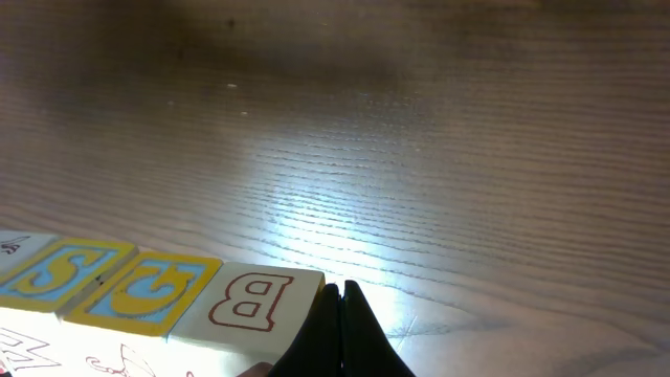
Out of pixel 597,36 and pixel 121,40, which is closer in?
(A) pixel 597,36
(B) pixel 121,40
Answer:
(A)
How far is it from pixel 314,315 over to pixel 121,40?
(A) 365 mm
(B) 222 mm
(C) 135 mm
Answer:
(B)
Could you check which is nearer to the camera, pixel 403,66 or pixel 314,315?
(A) pixel 403,66
(B) pixel 314,315
Answer:
(B)
